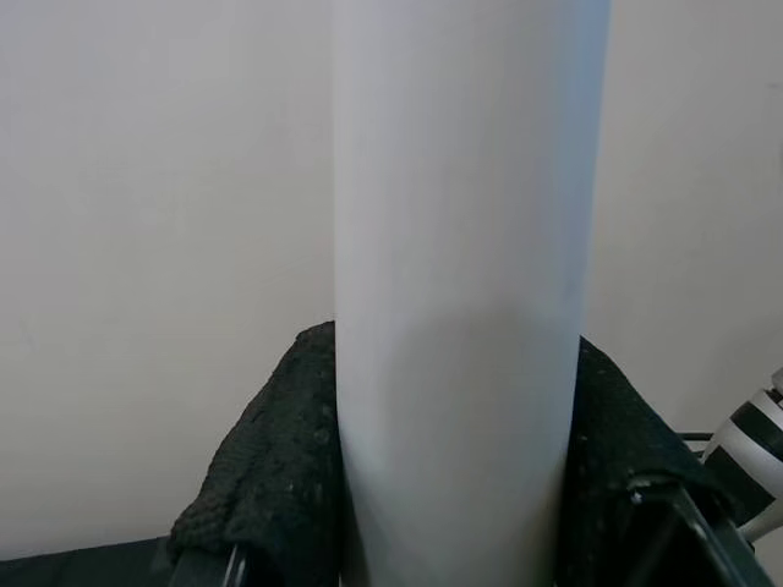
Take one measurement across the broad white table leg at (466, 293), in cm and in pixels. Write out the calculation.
Real span ~ 3.1 cm
Opposite edges: (335, 293), (582, 293)
Apparent span = 582 - 335 = 247 px
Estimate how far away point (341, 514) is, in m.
0.066
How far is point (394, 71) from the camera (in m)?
0.055
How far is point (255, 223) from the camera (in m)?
0.407
